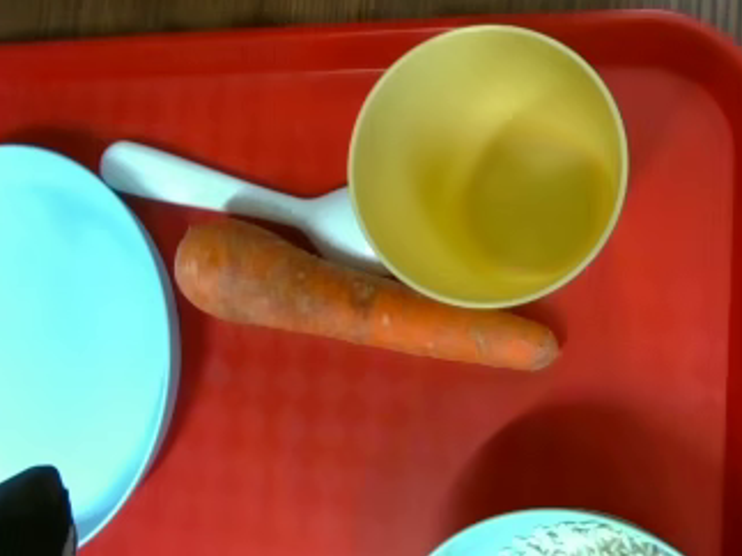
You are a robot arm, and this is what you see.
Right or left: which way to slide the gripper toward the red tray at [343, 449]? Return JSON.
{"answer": "left"}
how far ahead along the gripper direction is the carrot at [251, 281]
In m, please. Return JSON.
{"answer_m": 0.164}
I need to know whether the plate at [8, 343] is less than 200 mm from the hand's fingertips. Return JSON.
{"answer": false}
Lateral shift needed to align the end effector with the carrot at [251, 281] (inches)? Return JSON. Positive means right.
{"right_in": -2.7}
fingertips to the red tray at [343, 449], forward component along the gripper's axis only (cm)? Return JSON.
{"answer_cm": 15.7}
